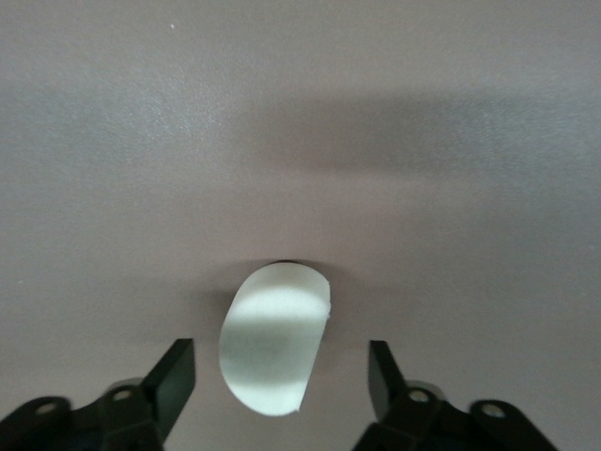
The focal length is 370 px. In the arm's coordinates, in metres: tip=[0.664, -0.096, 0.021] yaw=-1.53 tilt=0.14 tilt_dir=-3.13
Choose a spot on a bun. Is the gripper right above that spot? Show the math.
Bun: at (271, 349)
Spot straight below the gripper: (280, 367)
Error right in the image ≈ -0.002 m
Error up in the image ≈ 0.015 m
Image right, in the arm's axes = (cos(yaw), sin(yaw)) = (cos(-1.53), sin(-1.53)) = (0.041, -0.999)
Image up, in the arm's axes = (-sin(yaw), cos(yaw)) = (0.999, 0.041)
Move = error right · image right + error up · image up = -0.002 · (0.041, -0.999) + 0.015 · (0.999, 0.041) = (0.015, 0.003) m
New position = tip + move = (0.664, -0.096) + (0.015, 0.003) = (0.679, -0.093) m
Distance to move = √(0.015² + 0.003²) = 0.015 m
Lined up (within 0.02 m)? 0.015 < 0.02, so yes
